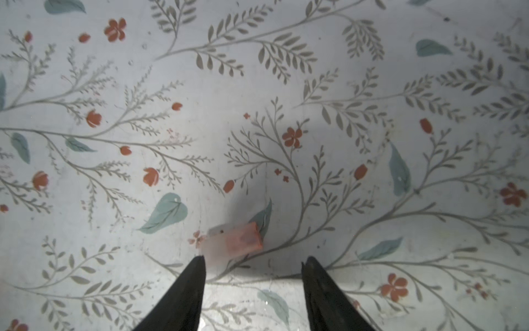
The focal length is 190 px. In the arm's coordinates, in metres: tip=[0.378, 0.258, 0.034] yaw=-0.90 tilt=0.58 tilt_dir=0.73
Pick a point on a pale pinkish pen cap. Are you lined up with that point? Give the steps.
Pale pinkish pen cap: at (239, 242)
Where the gripper would land: (259, 253)
Error right in the picture ≈ -0.012 m
Error up in the picture ≈ 0.006 m
Picture right, in the arm's axes = (cos(yaw), sin(yaw)) = (cos(-0.90), sin(-0.90)) = (0.622, -0.783)
Picture up, in the arm's axes = (-sin(yaw), cos(yaw)) = (0.783, 0.622)
Move = error right × picture right + error up × picture up = -0.012 × (0.622, -0.783) + 0.006 × (0.783, 0.622) = (-0.003, 0.013) m
Goal = tip + move = (0.378, 0.258) + (-0.003, 0.013) = (0.375, 0.271) m
Length of the move = √((-0.003)² + 0.013²) = 0.013 m
Lined up (within 0.02 m)? 0.013 < 0.02, so yes
